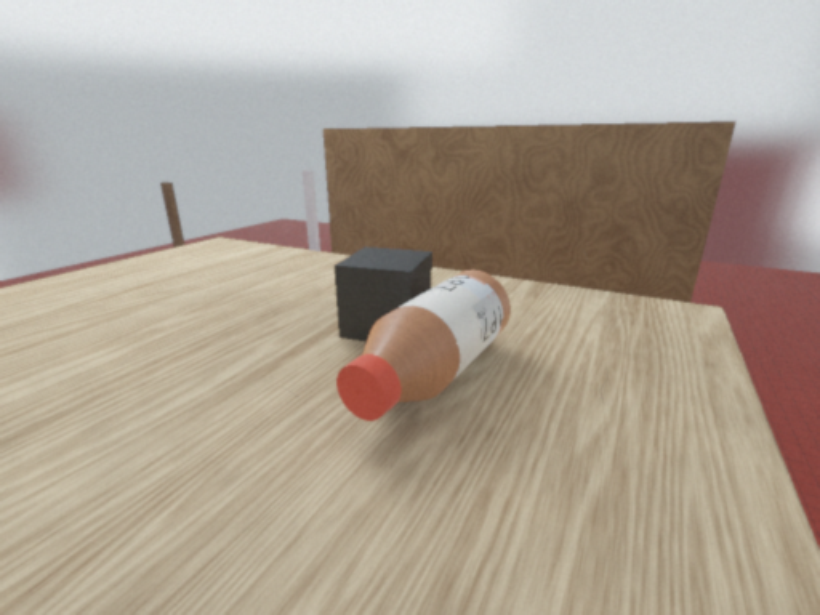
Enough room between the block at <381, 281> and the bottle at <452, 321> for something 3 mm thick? Yep
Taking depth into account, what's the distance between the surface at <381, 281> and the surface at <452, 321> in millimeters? 77
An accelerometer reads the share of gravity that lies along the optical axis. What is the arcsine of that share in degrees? 22
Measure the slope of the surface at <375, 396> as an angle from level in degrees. 89
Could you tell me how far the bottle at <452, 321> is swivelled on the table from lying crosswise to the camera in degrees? 58
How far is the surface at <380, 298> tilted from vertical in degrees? 0
